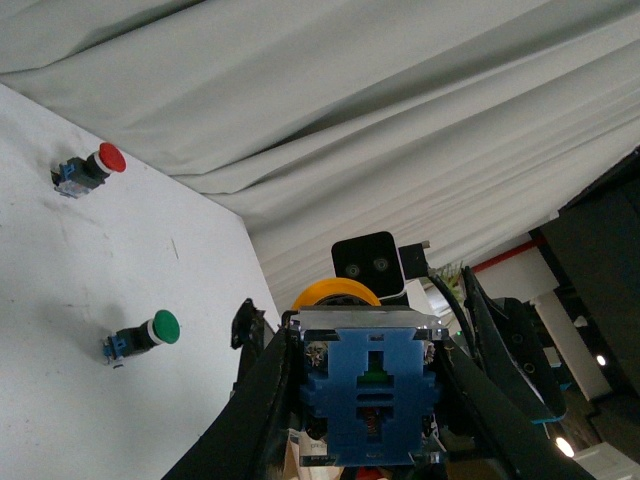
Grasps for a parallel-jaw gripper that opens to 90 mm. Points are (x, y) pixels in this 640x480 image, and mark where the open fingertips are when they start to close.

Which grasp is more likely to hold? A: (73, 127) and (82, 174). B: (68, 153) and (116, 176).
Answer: B

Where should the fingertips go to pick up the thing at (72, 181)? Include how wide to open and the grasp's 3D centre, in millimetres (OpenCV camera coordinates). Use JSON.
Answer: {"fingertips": [[91, 146], [99, 190]], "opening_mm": 68, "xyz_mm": [-268, -92, 469]}

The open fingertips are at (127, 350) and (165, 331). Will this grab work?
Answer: Yes

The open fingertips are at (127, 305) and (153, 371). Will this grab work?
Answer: Yes

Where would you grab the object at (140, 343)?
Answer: [[134, 312], [157, 361]]

